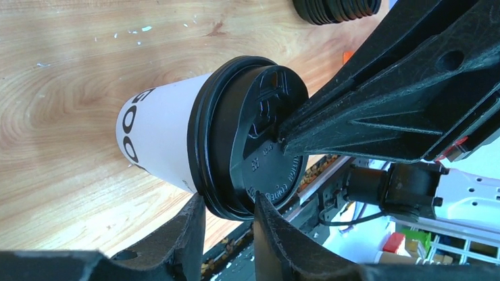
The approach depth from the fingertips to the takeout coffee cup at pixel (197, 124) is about 0.014 m.
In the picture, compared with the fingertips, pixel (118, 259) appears lower.
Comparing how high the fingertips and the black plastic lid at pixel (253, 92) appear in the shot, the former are lower.
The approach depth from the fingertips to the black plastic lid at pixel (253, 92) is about 0.027 m.
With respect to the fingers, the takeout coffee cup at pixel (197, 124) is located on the left.
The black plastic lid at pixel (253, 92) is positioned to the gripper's right.
